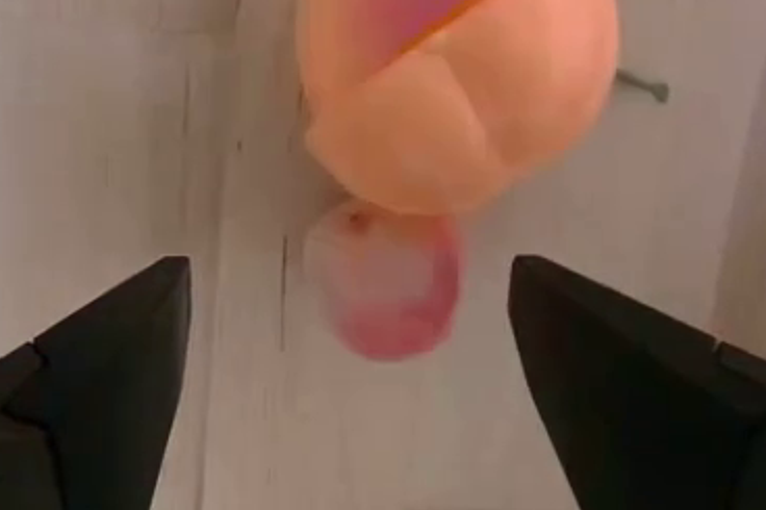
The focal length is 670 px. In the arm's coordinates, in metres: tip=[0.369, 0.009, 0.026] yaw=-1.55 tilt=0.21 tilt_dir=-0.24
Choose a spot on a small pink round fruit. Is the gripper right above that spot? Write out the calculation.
Small pink round fruit: at (377, 255)
Spot straight below the gripper: (347, 246)
Gap right in the image: about 0.006 m
Gap up in the image: about -0.001 m
Image right, in the arm's axes = (cos(yaw), sin(yaw)) = (cos(-1.55), sin(-1.55)) = (0.021, -1.000)
Image up, in the arm's axes = (-sin(yaw), cos(yaw)) = (1.000, 0.021)
Move = gap right * image right + gap up * image up = 0.006 * (0.021, -1.000) + (-0.001) * (1.000, 0.021) = (-0.001, -0.006) m
New position = tip + move = (0.369, 0.009) + (-0.001, -0.006) = (0.368, 0.003) m
Distance to move = sqrt((-0.001)^2 + (-0.006)^2) = 0.006 m
Lined up (within 0.02 m)? 0.006 < 0.02, so yes
